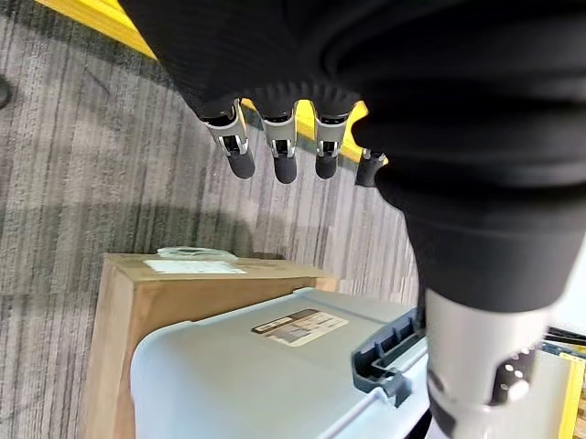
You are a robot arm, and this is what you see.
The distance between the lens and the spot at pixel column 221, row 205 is 52.7 centimetres.
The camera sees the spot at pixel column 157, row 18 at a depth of 6.6 centimetres.
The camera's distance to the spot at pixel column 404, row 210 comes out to 7.2 centimetres.
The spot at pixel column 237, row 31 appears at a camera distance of 6.7 centimetres.
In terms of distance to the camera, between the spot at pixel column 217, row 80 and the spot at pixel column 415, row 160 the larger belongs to the spot at pixel column 217, row 80.
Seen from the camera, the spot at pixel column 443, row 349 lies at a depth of 8.2 centimetres.
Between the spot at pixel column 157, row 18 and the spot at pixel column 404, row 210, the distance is 7.4 centimetres.
